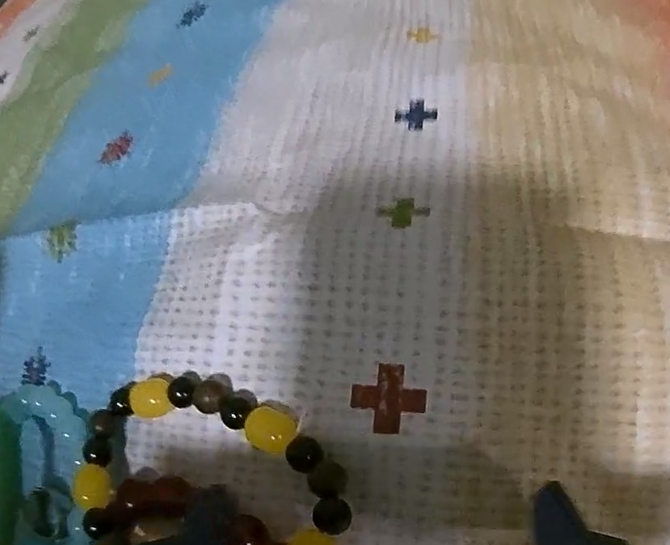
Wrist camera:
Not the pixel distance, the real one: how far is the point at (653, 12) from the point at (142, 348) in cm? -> approximately 30.0 cm
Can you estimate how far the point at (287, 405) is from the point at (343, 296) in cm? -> approximately 3.6 cm
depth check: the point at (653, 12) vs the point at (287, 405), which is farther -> the point at (653, 12)
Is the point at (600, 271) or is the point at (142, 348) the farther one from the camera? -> the point at (142, 348)
